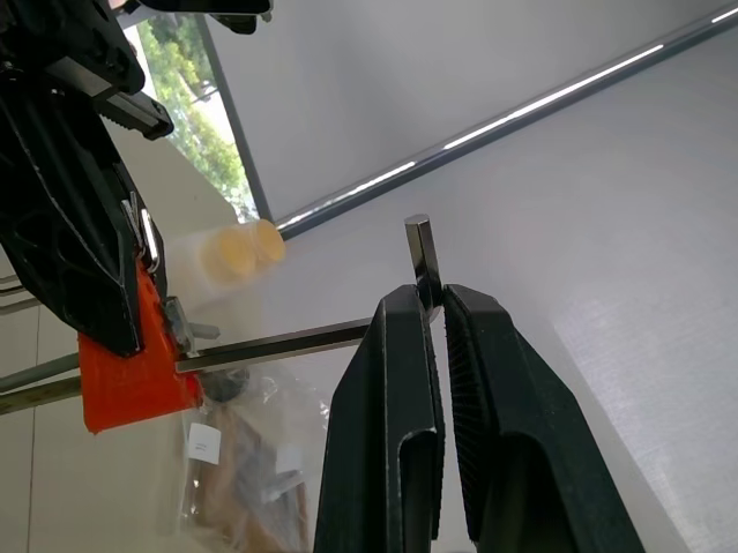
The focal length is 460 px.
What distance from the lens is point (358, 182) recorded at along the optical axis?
0.949 m

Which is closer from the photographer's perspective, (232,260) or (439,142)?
(232,260)

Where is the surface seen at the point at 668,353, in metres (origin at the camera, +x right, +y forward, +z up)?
(0.446, 0.674, -0.116)

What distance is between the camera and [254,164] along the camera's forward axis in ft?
3.296

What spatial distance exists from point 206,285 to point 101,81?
36.3cm

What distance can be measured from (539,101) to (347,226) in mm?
457

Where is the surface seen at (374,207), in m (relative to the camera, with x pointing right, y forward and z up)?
(0.012, 0.932, 0.142)

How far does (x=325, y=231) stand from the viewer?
94.4 cm

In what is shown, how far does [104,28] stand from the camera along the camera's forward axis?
120 millimetres

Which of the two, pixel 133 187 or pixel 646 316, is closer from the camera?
pixel 133 187

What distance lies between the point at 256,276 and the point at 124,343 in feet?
1.399

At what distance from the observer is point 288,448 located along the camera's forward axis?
1.507ft

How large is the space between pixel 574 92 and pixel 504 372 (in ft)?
3.220

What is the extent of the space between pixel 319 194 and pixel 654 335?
660 mm

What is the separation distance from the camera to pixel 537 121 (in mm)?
900

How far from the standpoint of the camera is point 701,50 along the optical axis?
0.864 meters

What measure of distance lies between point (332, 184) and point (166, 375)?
87.9 centimetres

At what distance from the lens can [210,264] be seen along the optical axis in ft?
1.541

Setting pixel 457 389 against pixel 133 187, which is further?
pixel 133 187

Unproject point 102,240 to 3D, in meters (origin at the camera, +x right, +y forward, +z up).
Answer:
(-0.062, 0.103, 0.008)

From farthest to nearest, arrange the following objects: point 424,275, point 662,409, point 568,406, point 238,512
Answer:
point 662,409, point 238,512, point 424,275, point 568,406

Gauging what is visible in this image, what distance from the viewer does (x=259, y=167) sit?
1.002 m

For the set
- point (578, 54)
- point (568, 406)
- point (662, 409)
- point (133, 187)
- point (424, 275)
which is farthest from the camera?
point (578, 54)
